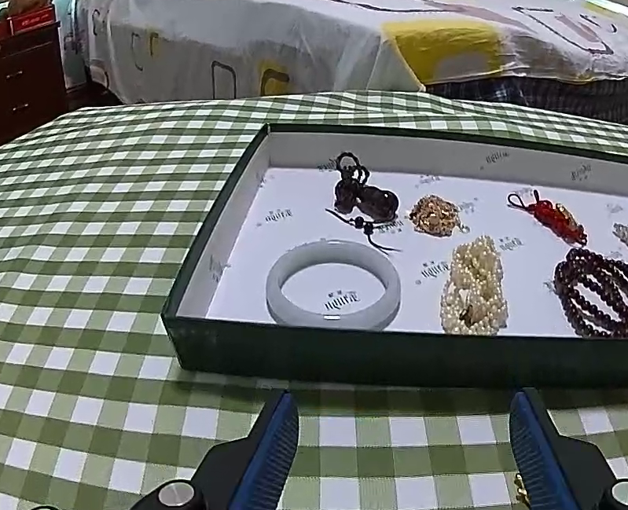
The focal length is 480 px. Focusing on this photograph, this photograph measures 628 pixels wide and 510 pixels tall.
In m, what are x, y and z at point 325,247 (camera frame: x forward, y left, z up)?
(0.276, -0.007, 0.004)

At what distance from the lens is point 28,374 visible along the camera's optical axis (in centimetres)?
21.5

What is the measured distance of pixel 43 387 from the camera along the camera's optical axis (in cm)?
20.8

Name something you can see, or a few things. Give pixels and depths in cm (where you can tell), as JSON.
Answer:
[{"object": "dark red bead bracelet", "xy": [602, 292]}, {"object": "white bangle", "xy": [332, 284]}, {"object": "bed", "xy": [374, 25], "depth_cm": 55.8}, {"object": "pearl bracelet", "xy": [472, 284]}, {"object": "dark green tray", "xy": [468, 359], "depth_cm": 18.8}]

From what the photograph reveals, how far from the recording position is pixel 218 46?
0.847 metres

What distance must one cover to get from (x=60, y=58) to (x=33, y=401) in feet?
6.669

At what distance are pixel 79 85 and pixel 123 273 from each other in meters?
2.266

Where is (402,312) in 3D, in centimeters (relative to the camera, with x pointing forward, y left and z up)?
(24.3, -4.4, -2.9)

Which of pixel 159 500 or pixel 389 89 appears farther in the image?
pixel 389 89

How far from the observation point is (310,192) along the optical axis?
0.341m

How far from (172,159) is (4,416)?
0.261 meters

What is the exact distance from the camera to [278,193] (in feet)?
1.120

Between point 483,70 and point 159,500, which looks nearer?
point 159,500

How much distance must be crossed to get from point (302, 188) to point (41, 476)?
251 millimetres

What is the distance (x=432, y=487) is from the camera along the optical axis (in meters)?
0.165

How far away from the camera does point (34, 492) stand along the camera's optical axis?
0.163 metres

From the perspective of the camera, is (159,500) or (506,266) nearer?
(159,500)

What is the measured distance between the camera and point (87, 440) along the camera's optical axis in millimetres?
185
